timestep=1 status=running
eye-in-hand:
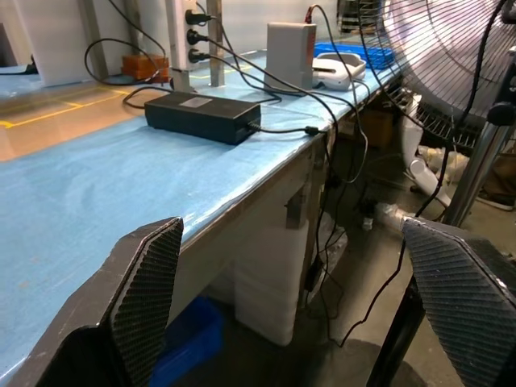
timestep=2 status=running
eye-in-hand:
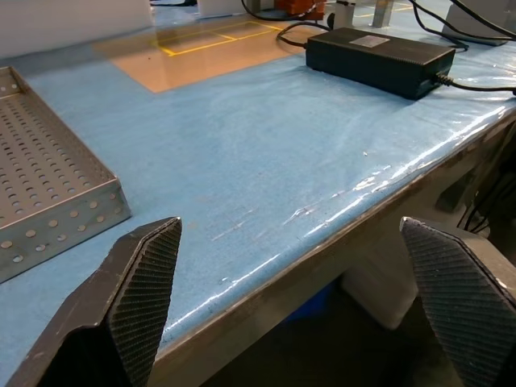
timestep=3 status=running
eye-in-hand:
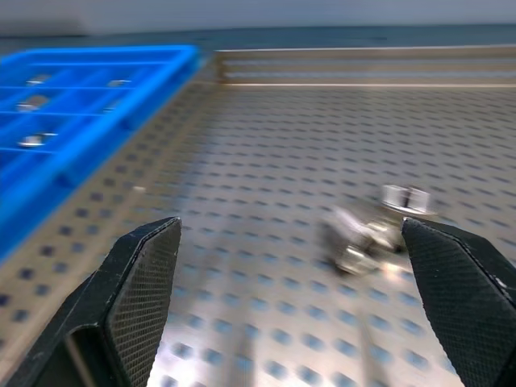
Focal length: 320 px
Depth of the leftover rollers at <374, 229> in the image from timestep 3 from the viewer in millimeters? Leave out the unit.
190
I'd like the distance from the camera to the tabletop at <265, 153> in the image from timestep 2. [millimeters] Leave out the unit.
334
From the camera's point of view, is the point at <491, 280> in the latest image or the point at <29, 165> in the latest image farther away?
point at <29, 165> in the latest image
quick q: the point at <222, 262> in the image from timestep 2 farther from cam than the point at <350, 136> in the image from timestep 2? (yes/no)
no
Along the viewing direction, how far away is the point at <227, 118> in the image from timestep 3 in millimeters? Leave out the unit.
332
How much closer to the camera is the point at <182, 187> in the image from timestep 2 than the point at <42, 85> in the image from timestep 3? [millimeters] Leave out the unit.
60
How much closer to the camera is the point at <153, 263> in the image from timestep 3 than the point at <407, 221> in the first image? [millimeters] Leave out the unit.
25
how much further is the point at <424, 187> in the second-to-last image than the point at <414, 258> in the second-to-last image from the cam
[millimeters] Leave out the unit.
229
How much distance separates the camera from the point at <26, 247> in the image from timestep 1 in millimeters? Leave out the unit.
313
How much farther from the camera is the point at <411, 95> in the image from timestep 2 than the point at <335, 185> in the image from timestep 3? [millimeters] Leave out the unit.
188
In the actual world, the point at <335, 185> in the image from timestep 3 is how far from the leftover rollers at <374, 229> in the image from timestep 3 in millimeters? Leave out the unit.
56
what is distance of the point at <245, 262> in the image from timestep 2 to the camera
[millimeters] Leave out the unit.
225
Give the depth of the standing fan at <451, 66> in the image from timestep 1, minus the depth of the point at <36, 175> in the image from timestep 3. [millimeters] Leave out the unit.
292
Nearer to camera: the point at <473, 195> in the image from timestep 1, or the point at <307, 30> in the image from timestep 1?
point at <473, 195> in the image from timestep 1
